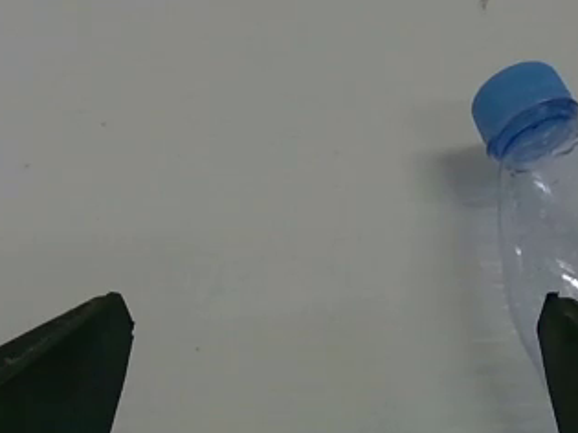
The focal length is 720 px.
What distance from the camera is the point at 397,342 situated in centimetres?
23.2

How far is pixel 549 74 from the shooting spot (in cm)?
22.8

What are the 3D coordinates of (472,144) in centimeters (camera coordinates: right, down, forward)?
(7.1, -2.8, 27.1)

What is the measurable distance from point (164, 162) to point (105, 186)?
0.077 feet

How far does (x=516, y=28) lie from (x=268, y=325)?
0.168 metres

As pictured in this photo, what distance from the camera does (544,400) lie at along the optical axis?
0.216m

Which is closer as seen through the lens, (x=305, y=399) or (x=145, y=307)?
(x=305, y=399)

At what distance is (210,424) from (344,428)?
41mm

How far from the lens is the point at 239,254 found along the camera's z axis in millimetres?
256

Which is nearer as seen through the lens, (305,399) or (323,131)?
(305,399)

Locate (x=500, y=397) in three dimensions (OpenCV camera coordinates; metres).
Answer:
(0.066, 0.056, 0.218)

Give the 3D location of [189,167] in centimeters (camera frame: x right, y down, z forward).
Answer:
(-3.7, -1.8, 27.9)

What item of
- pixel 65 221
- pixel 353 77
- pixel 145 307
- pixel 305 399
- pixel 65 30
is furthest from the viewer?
pixel 65 30

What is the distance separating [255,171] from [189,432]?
9.9 cm

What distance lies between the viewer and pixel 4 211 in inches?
10.89

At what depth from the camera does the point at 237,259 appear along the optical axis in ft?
0.838

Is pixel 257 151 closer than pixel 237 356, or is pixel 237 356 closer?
pixel 237 356

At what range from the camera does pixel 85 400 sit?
5.20 inches

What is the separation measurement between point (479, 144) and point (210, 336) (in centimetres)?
12.4

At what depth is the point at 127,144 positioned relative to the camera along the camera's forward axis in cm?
28.8

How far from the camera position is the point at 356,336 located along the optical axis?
23.5cm

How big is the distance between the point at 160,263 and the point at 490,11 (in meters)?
0.177

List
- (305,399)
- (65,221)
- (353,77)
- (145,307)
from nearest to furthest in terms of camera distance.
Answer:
(305,399), (145,307), (65,221), (353,77)
